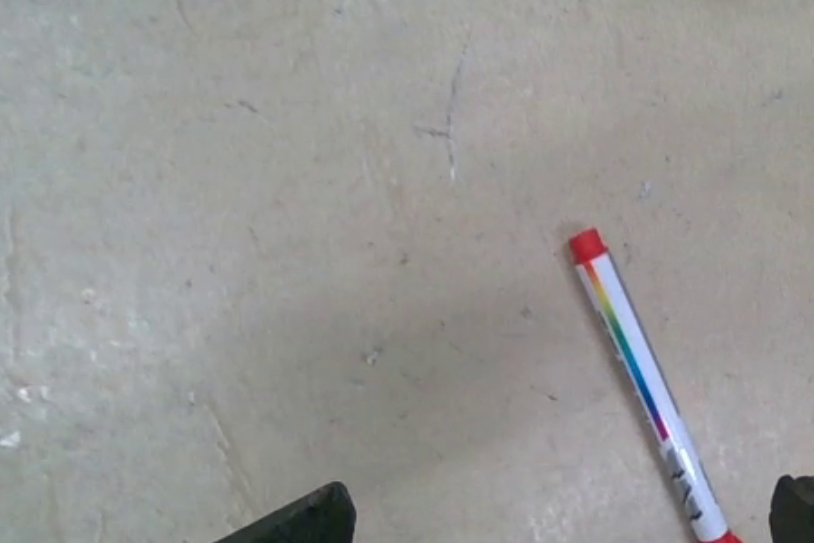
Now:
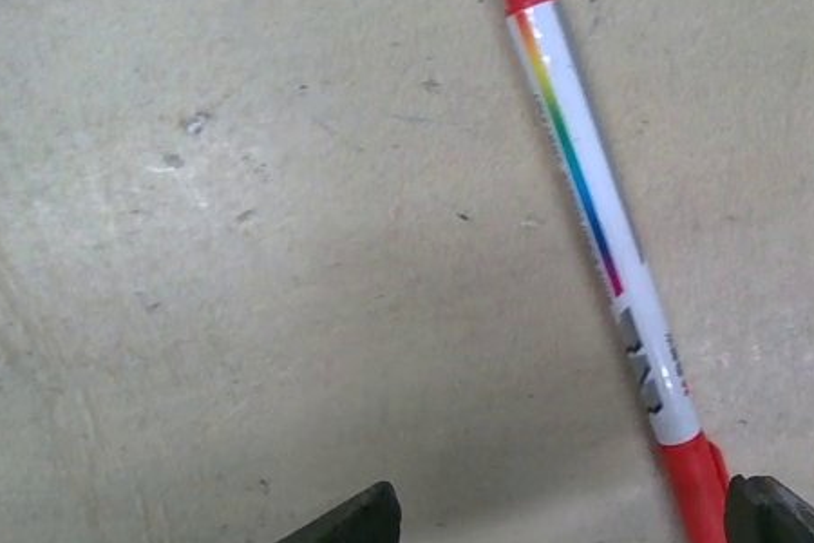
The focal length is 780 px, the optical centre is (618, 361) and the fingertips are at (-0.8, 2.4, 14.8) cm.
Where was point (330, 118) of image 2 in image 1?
[460, 342]
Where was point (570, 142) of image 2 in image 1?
[625, 339]
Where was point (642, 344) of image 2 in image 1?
[683, 471]
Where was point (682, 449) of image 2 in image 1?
out of view
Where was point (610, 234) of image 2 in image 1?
[656, 398]
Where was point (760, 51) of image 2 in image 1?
[735, 263]
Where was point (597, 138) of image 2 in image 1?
[642, 334]
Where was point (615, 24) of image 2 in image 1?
[641, 258]
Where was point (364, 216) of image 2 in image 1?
[485, 404]
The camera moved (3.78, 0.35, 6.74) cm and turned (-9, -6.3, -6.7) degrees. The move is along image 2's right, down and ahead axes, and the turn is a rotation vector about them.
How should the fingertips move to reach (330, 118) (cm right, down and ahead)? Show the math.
Match in image 1: (460, 342)
Lens distortion: small
Without the rotation = (460, 342) rotated by (9, 6.3, 6.7) degrees = (556, 206)
Shift in x = 556 − 330 = 226 px
Pixels from centre = 556 − 618 = -62 px
Depth = (focal length × move right − pixels from centre × move ahead) / shift = (780 × 3.78 − (-62) × 6.74) / 226 = (2948.4 − (-417.88)) / 226 = 3366.28 / 226 = 14.9 cm
Right of the camera = (x − centre x) × depth / focal length = (330 − 618) × 14.9 / 780 = -5.5 cm
Down from the camera = (y − centre y) × depth / focal length = (118 − 361) × 14.9 / 780 = -4.6 cm
From the fingertips = (right, down, depth) − fingertips = (-5.5, -4.6, 14.9) − (-0.8, 2.4, 14.8) = (-4.7, -7.0, 0.1) cm
Would closing now pinch that exact spot? no
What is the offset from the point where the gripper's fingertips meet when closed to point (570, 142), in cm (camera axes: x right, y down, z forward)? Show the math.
Match in image 1: (625, 339)
Lens distortion: small
Without the rotation = (625, 339) rotated by (9, 6.3, 6.7) degrees = (722, 220)
Shift in x = 722 − 570 = 152 px
Pixels from centre = 722 − 618 = 104 px
Depth = (focal length × move right − pixels from centre × move ahead) / shift = (780 × 3.78 − 104 × 6.74) / 152 = (2948.4 − 700.96) / 152 = 2247.44 / 152 = 14.8 cm
Right of the camera = (x − centre x) × depth / focal length = (570 − 618) × 14.8 / 780 = -0.9 cm
Down from the camera = (y − centre y) × depth / focal length = (142 − 361) × 14.8 / 780 = -4.2 cm
From the fingertips = (right, down, depth) − fingertips = (-0.9, -4.2, 14.8) − (-0.8, 2.4, 14.8) = (-0.1, -6.6, 0.0) cm
Would closing now pinch that exact spot? no
